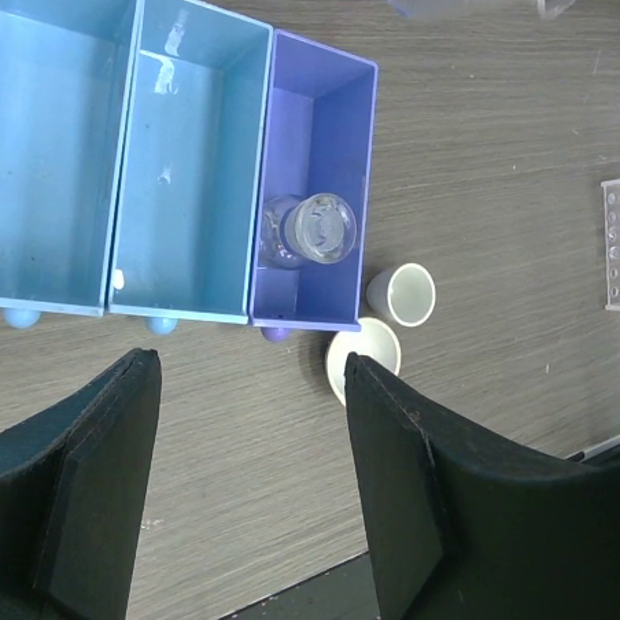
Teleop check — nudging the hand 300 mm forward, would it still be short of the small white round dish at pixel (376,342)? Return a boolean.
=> False
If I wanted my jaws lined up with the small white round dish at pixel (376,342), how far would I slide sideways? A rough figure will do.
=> Right by 9 cm
